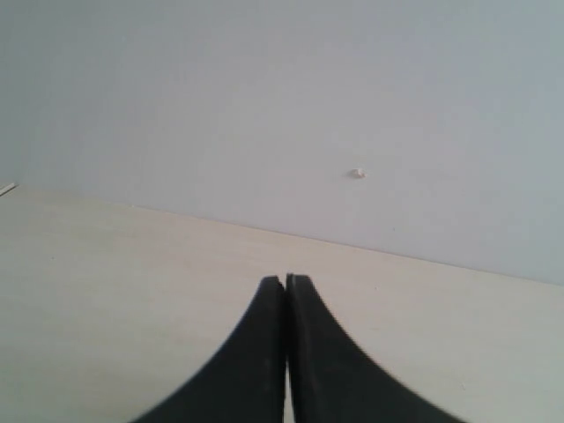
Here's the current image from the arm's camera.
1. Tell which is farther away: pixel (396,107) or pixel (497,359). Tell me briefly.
As for pixel (396,107) and pixel (497,359), the farther away is pixel (396,107).
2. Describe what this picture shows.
A dark, tapering gripper points over a mostly bare, pale surface that meets a plain greyish wall, with a small pale object near the wall and the tip of something whitish at the left edge.
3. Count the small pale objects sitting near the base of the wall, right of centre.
Just one
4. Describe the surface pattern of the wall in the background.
The wall is plain and smooth, with no obvious pattern.
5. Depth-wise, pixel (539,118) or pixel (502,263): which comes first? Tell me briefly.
Weighing pixel (539,118) against pixel (502,263) for camera distance, the nearer is pixel (539,118).
